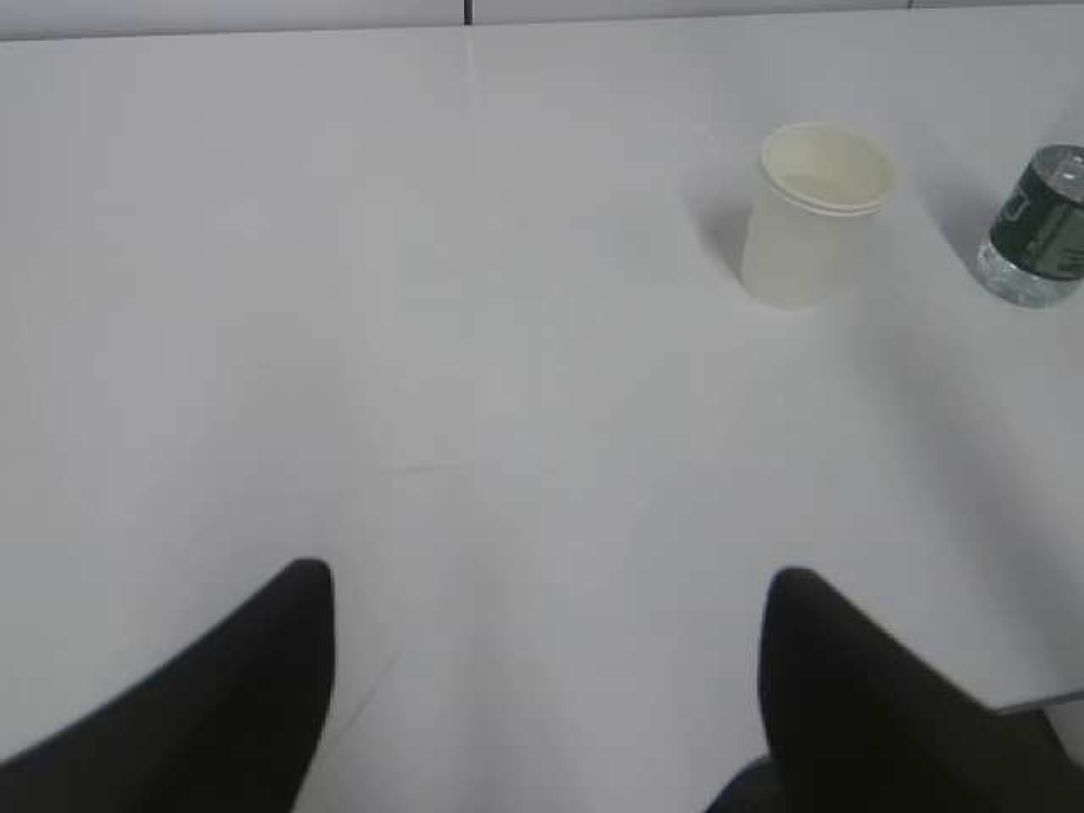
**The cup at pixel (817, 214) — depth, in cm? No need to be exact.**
43 centimeters from the camera.

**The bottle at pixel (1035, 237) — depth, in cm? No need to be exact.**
47 centimeters from the camera.

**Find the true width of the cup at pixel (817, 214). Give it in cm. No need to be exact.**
Roughly 6 centimeters.

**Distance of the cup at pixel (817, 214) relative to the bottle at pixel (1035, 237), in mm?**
Somewhere around 144 millimeters.

